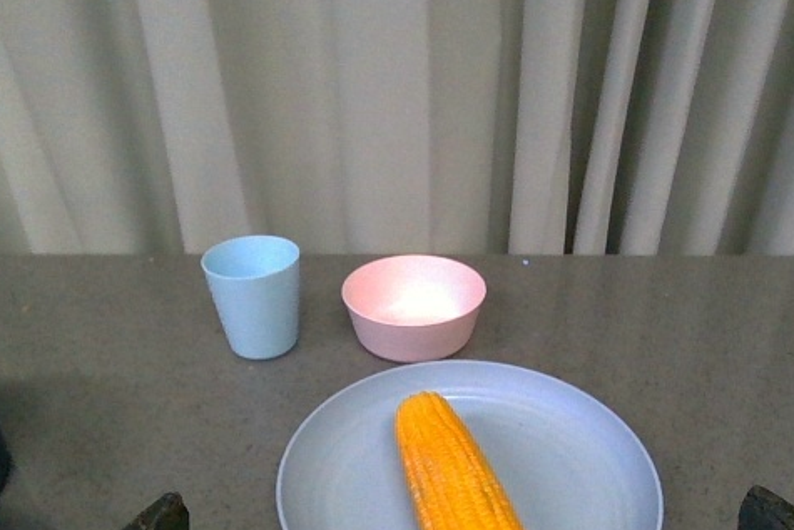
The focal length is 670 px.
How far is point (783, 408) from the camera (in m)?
0.496
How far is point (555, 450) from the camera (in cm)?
44.8
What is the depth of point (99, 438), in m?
0.474
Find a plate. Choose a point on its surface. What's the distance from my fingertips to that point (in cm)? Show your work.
Where the fingertips would meet: pixel (458, 508), depth ≈ 10.0 cm
Plate: pixel (575, 468), depth ≈ 43.2 cm
Ahead = object depth − fingertip depth = 43.2 − 10.0 = 33.2 cm
Right of the fingertips ≈ 10.2 cm
Down from the fingertips ≈ 4.9 cm
Total distance = √(ahead² + right² + down²) = √(33.2² + 10.2² + 4.9²) = 35.1 cm
